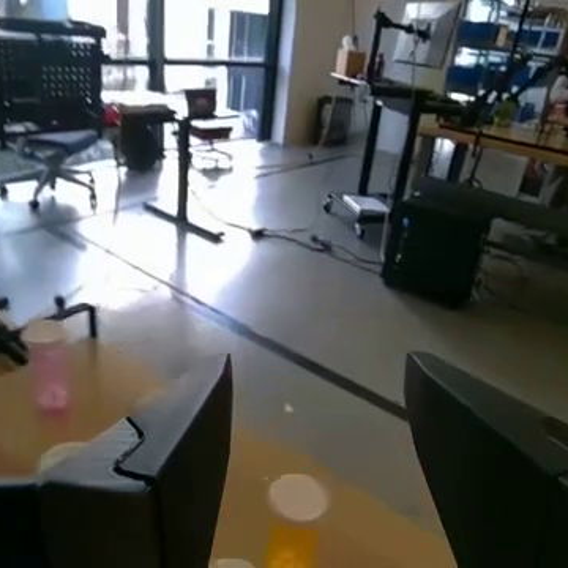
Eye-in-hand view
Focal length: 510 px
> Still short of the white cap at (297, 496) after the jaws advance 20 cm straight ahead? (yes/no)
no
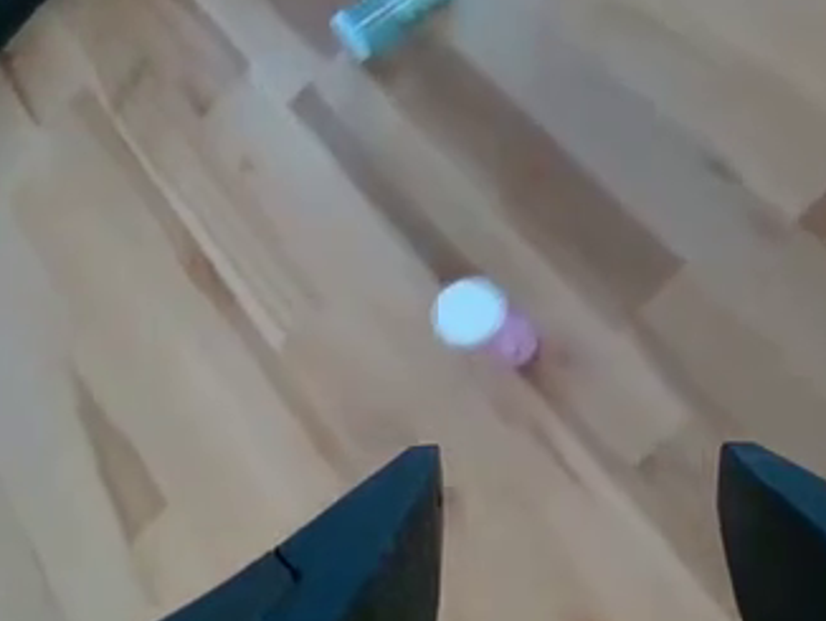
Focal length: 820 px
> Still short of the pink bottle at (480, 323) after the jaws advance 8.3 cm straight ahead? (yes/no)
yes
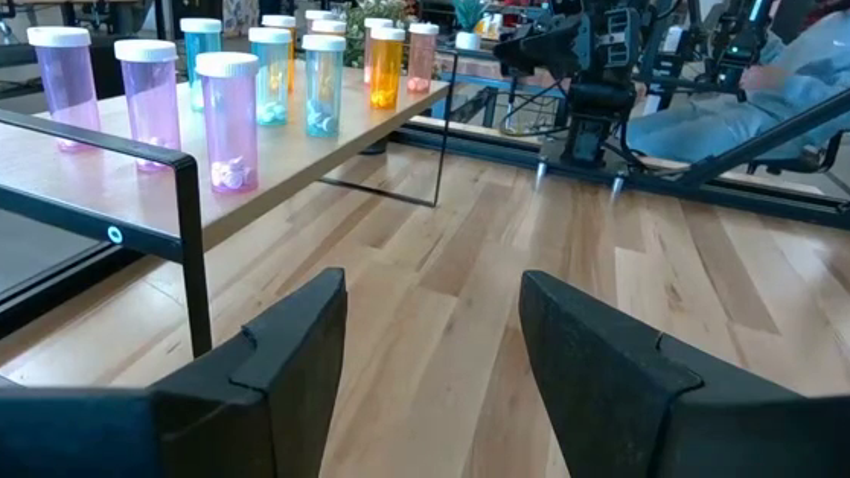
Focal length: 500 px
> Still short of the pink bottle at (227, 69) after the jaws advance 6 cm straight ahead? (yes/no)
yes
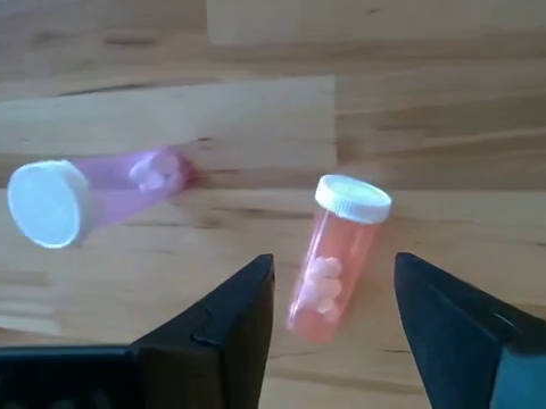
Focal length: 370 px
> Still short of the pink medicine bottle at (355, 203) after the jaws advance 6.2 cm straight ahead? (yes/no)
no
